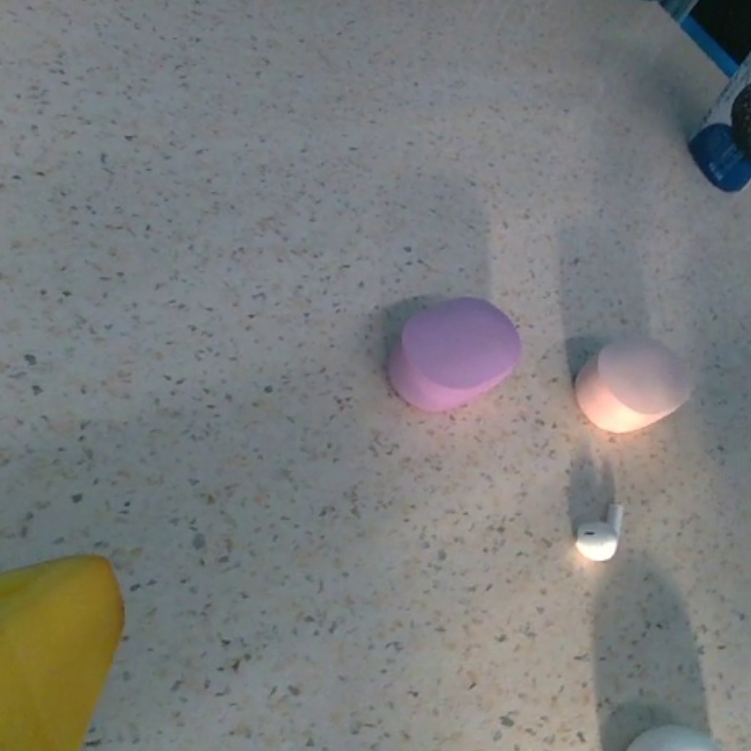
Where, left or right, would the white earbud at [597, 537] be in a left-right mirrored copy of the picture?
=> left
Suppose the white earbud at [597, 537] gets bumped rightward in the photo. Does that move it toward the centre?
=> no
